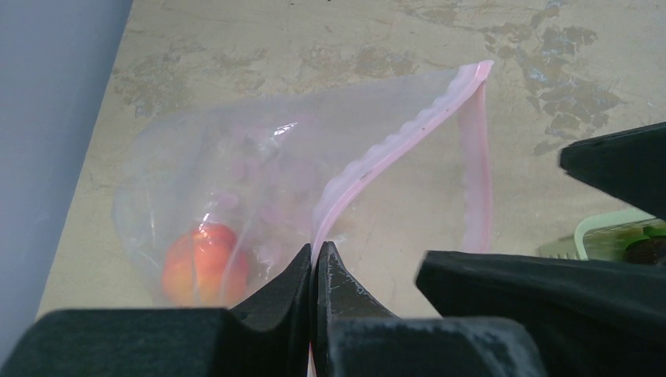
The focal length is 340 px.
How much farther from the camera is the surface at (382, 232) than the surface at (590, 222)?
3.8 in

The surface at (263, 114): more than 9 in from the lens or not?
yes

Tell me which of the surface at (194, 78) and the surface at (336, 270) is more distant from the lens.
the surface at (194, 78)

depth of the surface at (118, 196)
15.6 in

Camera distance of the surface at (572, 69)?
15.1 in

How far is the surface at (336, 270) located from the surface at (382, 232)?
10.1 in

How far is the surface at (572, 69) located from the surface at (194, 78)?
17.9 in

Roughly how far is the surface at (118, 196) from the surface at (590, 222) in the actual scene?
18.9 in

